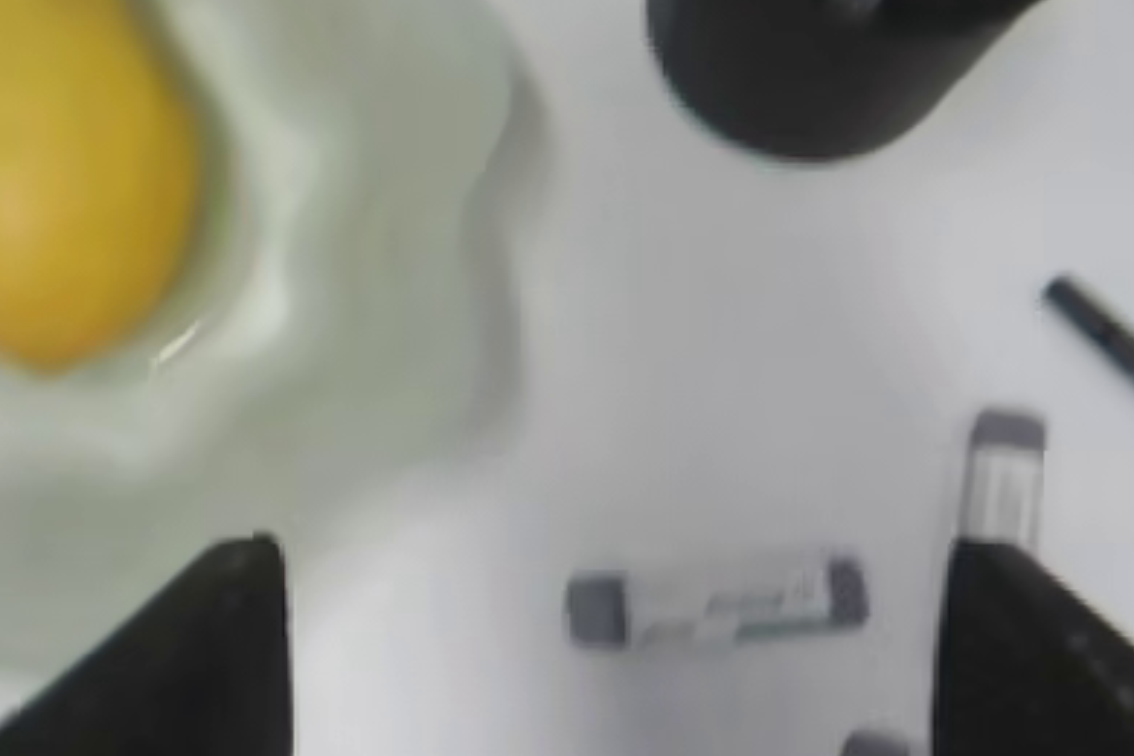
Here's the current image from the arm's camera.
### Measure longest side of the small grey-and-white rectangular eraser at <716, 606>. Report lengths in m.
0.07

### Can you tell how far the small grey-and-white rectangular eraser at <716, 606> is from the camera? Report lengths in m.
0.32

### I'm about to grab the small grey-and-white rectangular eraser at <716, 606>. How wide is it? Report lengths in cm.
2

